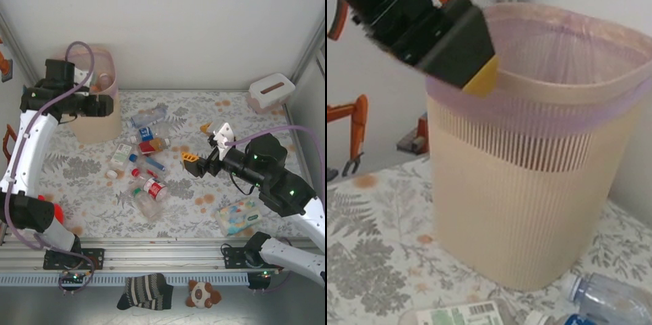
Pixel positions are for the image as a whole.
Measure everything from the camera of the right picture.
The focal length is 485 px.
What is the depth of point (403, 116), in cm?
91.4
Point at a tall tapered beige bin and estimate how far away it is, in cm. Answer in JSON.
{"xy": [536, 193], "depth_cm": 53.2}
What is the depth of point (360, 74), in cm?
81.5
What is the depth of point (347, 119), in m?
0.843
